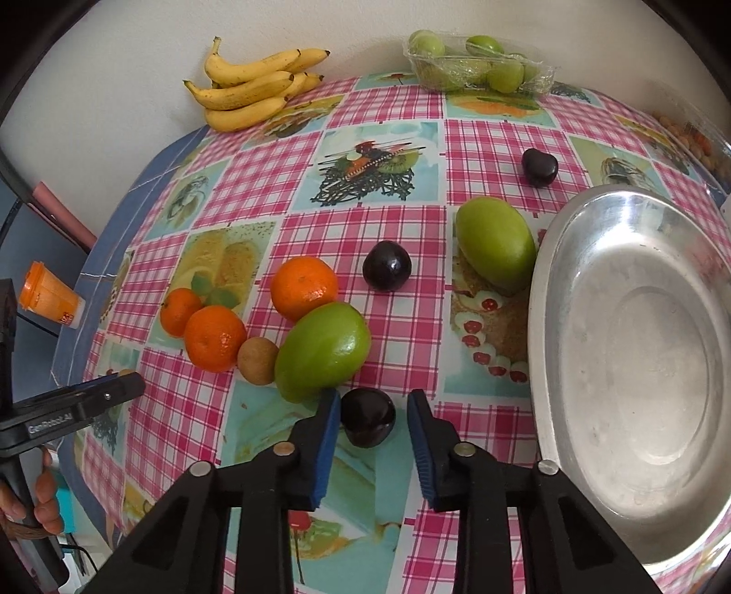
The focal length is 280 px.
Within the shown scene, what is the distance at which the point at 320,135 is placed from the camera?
0.799 ft

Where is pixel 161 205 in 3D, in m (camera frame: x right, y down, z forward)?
(-0.302, -0.169, 0.296)

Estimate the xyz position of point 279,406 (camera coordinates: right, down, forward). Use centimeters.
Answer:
(-5.1, 4.7, 14.6)

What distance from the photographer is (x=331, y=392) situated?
0.114 metres

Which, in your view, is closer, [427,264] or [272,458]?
[272,458]

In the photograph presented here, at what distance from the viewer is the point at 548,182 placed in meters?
0.153

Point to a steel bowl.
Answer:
(640, 347)

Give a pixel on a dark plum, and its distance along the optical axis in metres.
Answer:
[368, 423], 0.115 metres

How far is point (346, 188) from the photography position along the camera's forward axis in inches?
7.87

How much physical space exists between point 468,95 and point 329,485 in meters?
0.381

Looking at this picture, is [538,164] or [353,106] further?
[353,106]

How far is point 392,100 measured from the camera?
250mm

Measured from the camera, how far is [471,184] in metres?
0.176

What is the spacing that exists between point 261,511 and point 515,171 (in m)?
0.243

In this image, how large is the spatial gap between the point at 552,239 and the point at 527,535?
12.3 cm

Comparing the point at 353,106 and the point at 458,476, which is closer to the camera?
the point at 458,476

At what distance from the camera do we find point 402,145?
8.16 inches

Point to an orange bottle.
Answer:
(50, 293)

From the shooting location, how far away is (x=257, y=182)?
23.6 cm
